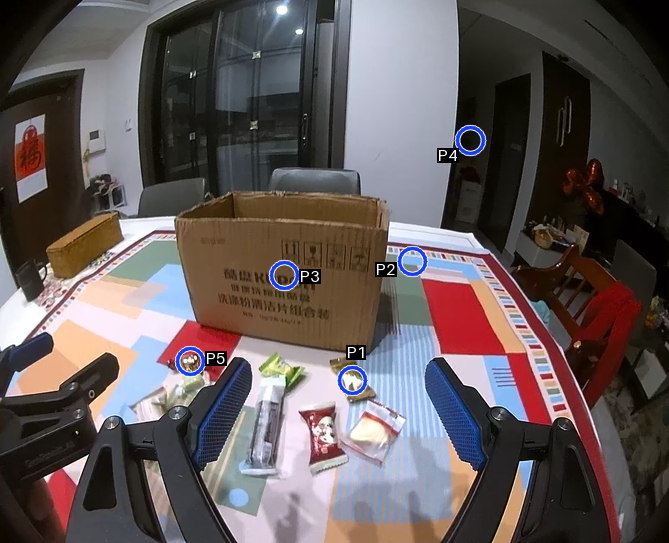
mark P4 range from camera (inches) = 115
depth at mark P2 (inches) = 20
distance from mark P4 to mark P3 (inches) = 154
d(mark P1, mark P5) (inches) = 7
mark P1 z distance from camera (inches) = 10
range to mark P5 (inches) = 10
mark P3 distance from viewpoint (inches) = 10
